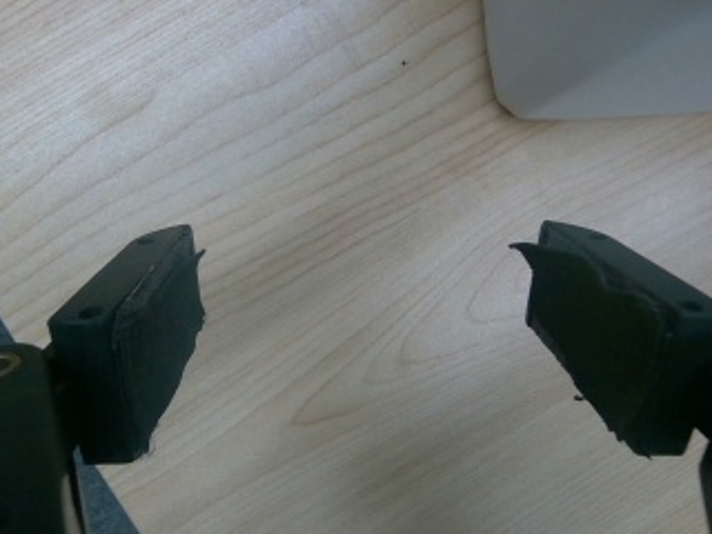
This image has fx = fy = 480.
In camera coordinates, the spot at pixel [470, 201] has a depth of 18.7 cm.
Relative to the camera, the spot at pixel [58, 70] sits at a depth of 16.9 cm.
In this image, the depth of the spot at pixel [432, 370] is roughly 18.8 cm.
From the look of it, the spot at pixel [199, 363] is 17.9 cm from the camera.
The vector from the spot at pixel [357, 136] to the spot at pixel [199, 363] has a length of 10.4 cm.
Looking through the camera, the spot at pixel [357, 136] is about 18.2 cm away.
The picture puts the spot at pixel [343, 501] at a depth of 18.6 cm.
